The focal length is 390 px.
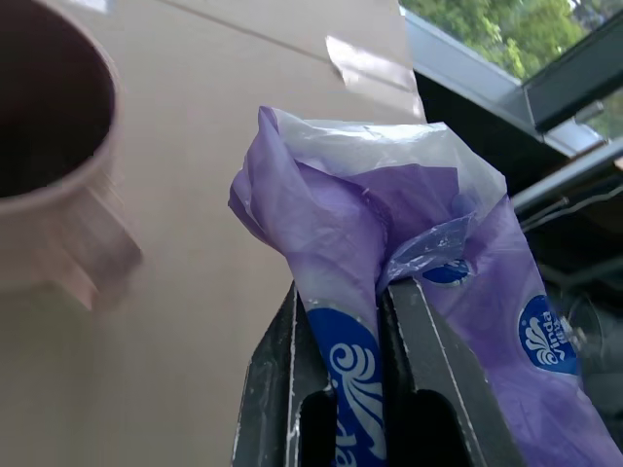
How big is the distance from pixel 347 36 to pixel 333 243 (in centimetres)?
36.0

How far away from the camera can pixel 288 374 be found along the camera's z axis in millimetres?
60

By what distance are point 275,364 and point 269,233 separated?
1.07 inches

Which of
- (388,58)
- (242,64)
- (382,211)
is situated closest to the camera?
(382,211)

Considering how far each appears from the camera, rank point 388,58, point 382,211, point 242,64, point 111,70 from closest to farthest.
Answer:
1. point 382,211
2. point 111,70
3. point 242,64
4. point 388,58

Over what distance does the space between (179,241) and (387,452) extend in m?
0.161

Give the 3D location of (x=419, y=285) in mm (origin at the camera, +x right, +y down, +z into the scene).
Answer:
(23, 11, 78)

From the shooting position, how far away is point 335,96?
330 mm

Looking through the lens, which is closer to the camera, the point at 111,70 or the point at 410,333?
the point at 410,333

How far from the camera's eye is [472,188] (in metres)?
0.107

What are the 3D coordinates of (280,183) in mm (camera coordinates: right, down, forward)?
(-5, -10, 79)

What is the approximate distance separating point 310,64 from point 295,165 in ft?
0.922

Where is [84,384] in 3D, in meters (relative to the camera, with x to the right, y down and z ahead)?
(-0.095, 0.065, 0.162)

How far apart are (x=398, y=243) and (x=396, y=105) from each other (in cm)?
31.9

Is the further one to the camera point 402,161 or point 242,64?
point 242,64

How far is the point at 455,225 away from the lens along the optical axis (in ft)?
0.306

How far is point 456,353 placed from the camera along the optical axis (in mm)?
62

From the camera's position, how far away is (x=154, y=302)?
182 millimetres

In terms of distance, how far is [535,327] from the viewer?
10.8cm

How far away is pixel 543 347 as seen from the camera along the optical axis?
0.346 feet

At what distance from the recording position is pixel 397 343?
6.3 centimetres

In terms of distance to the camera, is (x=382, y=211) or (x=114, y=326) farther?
(x=114, y=326)

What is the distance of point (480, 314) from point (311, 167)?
6.3 centimetres
